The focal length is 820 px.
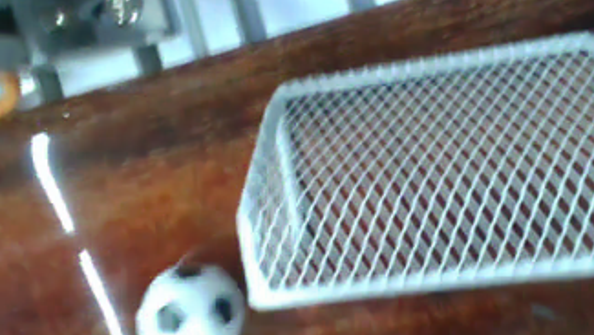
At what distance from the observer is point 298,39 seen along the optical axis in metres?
0.286

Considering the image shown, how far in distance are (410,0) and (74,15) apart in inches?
4.40

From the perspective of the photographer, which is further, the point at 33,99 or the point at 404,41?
the point at 33,99

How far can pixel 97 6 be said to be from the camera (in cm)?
28.9

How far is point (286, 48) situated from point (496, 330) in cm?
12.3

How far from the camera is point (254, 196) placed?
9.58 inches

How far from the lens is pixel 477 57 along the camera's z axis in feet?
0.888

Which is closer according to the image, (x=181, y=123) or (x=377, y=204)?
(x=377, y=204)

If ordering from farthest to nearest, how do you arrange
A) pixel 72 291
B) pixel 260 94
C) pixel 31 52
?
pixel 72 291 > pixel 260 94 > pixel 31 52

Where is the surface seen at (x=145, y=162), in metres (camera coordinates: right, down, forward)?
(-0.055, -0.002, 0.305)

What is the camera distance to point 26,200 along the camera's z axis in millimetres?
318

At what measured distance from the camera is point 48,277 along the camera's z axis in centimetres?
32.2

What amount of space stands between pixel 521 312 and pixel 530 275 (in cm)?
6.8

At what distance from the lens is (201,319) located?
0.942 feet

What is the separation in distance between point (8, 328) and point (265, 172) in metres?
0.139

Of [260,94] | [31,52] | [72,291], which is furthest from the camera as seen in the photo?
[72,291]

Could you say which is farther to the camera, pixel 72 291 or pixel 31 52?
pixel 72 291

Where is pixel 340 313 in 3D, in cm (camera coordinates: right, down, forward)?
(1.6, 5.3, 29.9)

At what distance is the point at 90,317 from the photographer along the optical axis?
1.052 feet

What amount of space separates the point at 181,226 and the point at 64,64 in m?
0.071

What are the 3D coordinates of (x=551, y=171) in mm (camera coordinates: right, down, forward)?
(84, 1, 268)

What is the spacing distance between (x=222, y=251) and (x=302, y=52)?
0.079 m

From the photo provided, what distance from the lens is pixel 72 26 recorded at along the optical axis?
0.283 metres
